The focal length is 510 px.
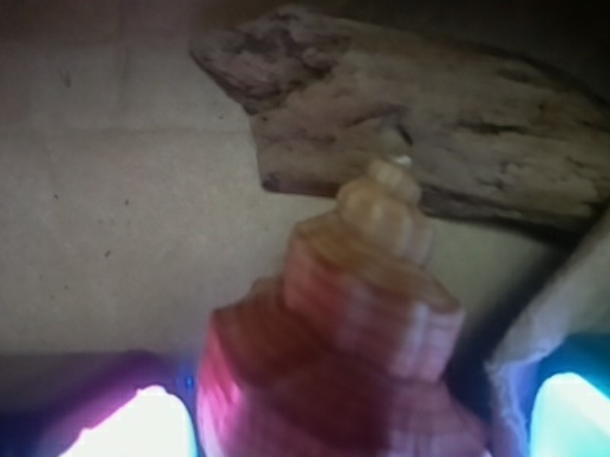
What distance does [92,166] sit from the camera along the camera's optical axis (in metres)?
0.070

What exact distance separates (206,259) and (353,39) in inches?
1.39

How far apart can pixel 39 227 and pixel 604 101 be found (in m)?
0.078

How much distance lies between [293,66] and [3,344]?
5.3 centimetres

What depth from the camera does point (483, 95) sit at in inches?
2.43

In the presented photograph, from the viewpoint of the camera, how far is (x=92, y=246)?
6.9 centimetres

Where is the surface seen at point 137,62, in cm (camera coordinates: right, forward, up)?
(-2.4, 7.1, 2.3)

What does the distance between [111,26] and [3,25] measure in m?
0.015

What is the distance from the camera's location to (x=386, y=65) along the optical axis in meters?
0.063

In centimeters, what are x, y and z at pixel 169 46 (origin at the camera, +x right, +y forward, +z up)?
(-1.9, 7.0, 2.5)

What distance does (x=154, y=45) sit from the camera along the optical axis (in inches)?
2.77

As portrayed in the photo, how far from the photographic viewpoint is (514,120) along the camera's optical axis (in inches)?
2.43

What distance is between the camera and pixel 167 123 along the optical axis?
0.071m

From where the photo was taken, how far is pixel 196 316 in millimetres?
70

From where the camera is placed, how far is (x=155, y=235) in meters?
0.070

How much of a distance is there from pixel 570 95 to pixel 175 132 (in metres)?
0.054

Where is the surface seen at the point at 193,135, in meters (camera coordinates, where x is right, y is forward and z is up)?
(-0.016, 0.072, 0.013)
